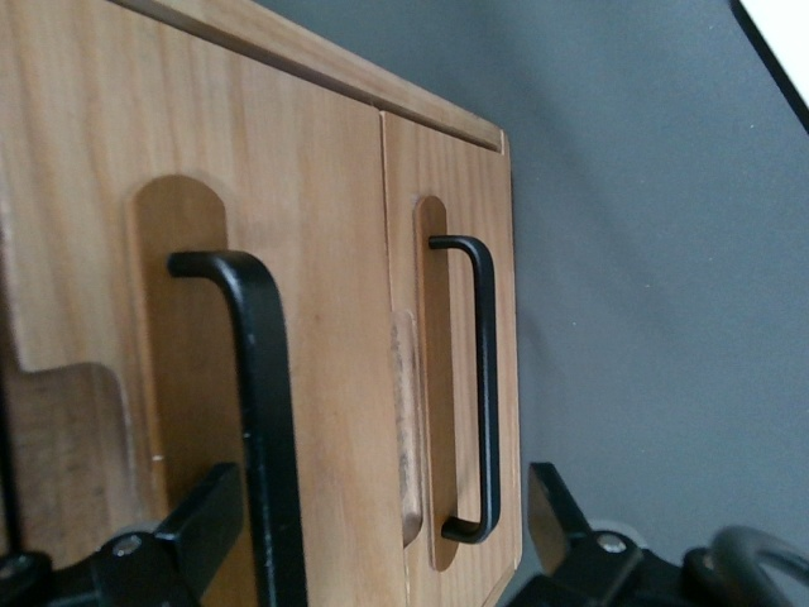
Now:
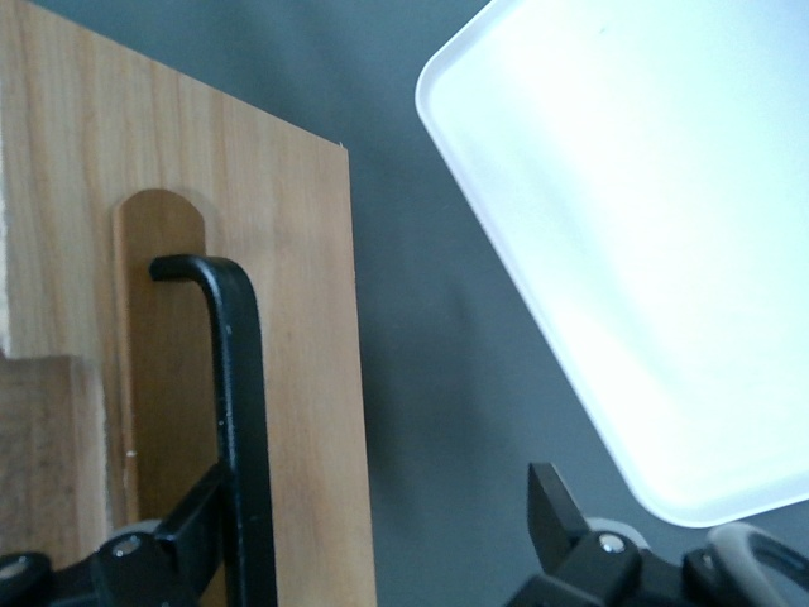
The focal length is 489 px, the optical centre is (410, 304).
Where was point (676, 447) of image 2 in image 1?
out of view
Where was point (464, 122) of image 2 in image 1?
out of view
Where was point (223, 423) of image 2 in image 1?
moved
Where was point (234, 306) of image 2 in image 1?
moved
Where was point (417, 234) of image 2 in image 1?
[709, 159]
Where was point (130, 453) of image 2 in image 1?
moved
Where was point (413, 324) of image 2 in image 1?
[690, 280]
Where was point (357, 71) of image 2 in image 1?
out of view
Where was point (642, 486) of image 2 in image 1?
out of view
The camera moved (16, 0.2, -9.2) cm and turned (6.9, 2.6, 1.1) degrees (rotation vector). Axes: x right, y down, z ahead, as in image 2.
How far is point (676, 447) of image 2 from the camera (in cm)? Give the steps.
Same point in image 1: out of view, so can't triangulate
Depth ≈ 31.1 cm
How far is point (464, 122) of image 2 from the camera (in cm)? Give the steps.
Same point in image 1: out of view, so can't triangulate
Depth ≈ 37.7 cm
